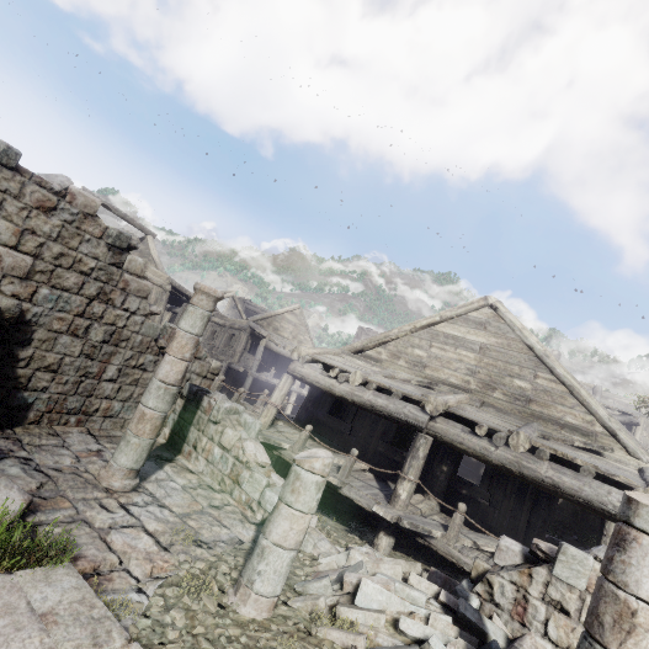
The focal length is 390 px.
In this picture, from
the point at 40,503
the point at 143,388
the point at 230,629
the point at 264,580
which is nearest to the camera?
the point at 230,629

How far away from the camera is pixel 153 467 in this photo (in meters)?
8.44

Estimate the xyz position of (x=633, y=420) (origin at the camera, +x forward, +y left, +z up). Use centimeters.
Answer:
(2568, -1906, -594)

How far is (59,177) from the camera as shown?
724 centimetres

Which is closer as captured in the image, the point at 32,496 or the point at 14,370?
the point at 32,496

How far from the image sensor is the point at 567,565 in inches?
228

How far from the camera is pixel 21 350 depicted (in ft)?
23.9

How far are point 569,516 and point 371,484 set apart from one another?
53.8 feet

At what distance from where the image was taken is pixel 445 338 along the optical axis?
41.3 feet

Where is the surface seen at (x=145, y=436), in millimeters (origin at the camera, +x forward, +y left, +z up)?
(6992, 3235, -2021)

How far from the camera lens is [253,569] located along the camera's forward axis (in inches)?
203

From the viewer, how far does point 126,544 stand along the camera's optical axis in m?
5.49

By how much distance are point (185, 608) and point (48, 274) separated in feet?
20.6

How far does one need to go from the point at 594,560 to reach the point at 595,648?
264 centimetres

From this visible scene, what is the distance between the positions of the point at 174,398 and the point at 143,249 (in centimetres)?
2099

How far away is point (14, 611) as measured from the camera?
129 inches

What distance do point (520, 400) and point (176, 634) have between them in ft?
31.8

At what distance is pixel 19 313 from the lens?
22.3ft

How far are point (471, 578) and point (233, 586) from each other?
12.7ft

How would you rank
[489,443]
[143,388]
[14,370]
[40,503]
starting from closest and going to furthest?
1. [40,503]
2. [14,370]
3. [489,443]
4. [143,388]

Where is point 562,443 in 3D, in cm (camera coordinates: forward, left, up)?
(952, -547, -276)

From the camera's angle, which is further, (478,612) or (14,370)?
(14,370)

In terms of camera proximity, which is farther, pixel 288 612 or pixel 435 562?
pixel 435 562
